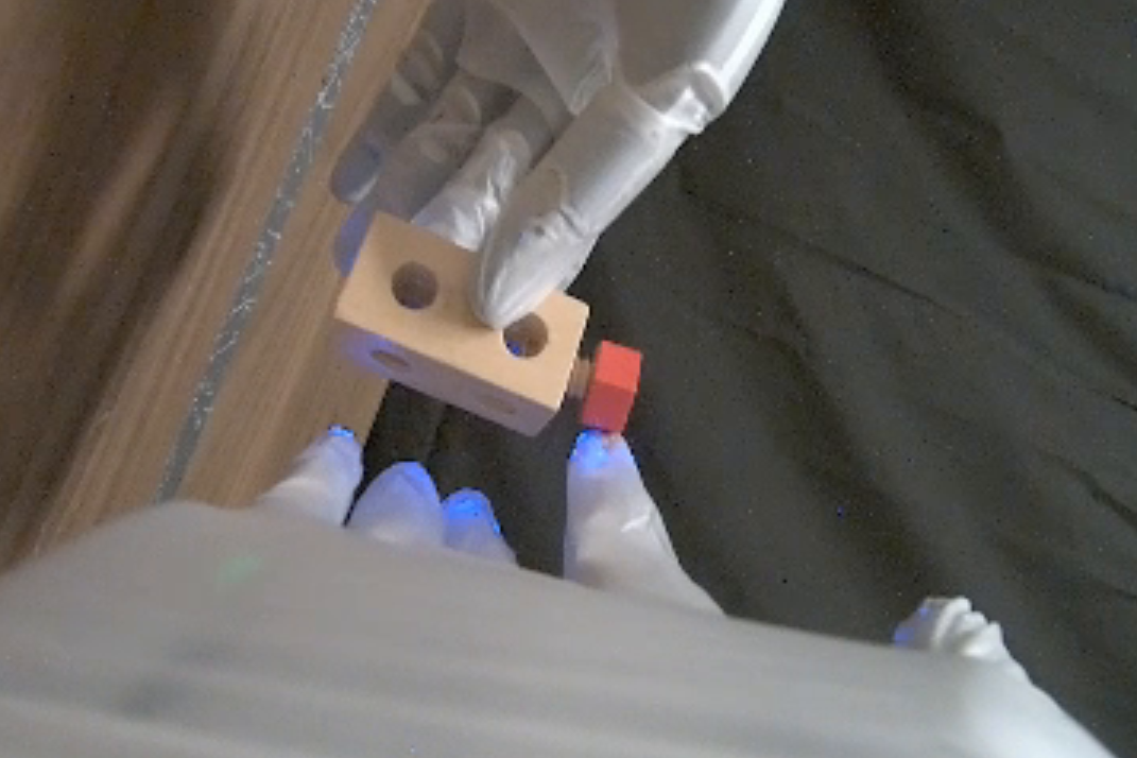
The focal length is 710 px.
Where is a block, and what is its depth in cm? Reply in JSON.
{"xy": [466, 323], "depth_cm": 16.9}
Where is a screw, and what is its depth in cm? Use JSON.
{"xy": [609, 386], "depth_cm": 16.1}
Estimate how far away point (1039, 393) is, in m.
0.64
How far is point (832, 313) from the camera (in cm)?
64.2
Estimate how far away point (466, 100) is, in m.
0.20
